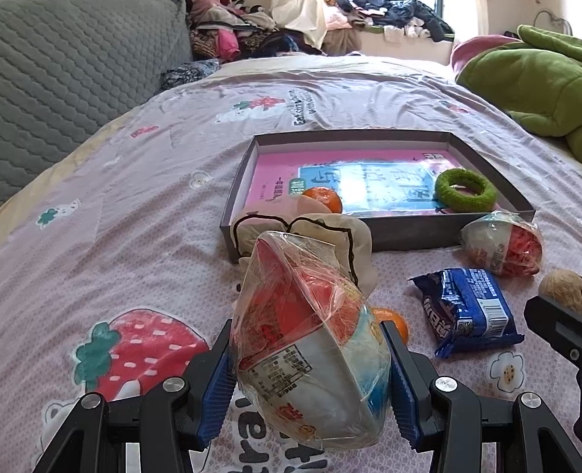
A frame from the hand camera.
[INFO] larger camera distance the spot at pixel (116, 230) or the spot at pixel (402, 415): The spot at pixel (116, 230)
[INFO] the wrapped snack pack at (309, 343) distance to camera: 74 millimetres
